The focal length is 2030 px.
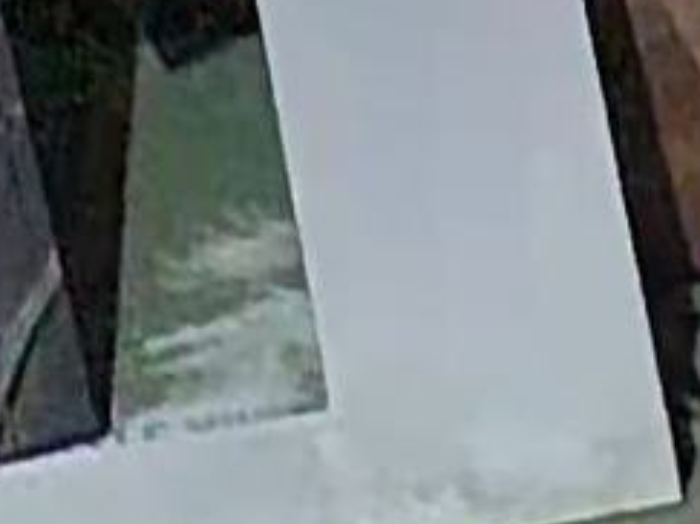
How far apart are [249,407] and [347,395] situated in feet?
0.204

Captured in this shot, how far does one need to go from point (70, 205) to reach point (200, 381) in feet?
0.438

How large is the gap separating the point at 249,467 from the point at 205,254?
138mm

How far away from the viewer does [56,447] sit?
1170 mm

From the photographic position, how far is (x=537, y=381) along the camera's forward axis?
1254 mm

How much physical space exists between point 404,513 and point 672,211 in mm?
253

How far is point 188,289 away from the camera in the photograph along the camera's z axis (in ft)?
4.052

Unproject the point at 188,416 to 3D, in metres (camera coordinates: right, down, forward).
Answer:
(-0.096, 0.091, 1.205)

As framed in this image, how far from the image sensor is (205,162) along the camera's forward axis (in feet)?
4.026

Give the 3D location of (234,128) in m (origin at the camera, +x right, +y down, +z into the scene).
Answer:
(-0.070, -0.081, 1.224)

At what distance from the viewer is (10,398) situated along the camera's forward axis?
1.179 meters

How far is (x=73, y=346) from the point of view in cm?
118.1

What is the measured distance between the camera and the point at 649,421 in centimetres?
125.8

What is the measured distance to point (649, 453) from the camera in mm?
1259

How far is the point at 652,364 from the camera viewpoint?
126.5 centimetres

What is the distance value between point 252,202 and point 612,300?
0.229m

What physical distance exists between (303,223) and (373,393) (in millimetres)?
113

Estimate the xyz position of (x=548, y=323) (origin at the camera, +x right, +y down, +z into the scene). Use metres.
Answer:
(0.122, 0.038, 1.249)
